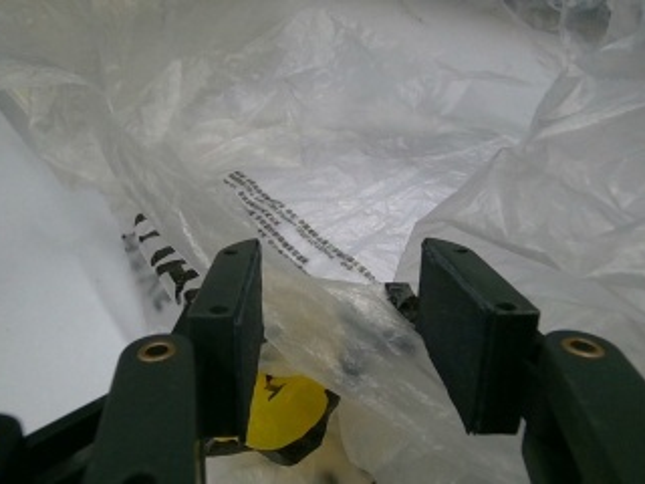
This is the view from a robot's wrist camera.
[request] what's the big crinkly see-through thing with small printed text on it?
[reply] A clear plastic bag
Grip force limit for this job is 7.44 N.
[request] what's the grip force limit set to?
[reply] 7.44 N
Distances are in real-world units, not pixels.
[request] How much is the distance from pixel (228,406) to pixel (212,406)? Tell me briefly.
[reply] Close to 0.1 inches.
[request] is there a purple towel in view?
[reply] No, there isn't.
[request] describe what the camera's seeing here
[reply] Two dark gripper fingers are over a crumpled clear plastic bag with printed text, with a yellow and black item and a black-and-white striped item nearby on a white surface.
[request] distance pixel (91,398) and pixel (158,101)
Answer in a sentence.
[reply] My estimate is 5.6 inches.
[request] Any idea how far the plastic bag at (381,132) is from pixel (313,321)? Tell me briefly.
[reply] ~6.7 inches
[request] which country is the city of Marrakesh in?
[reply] Marrakesh is in Morocco.
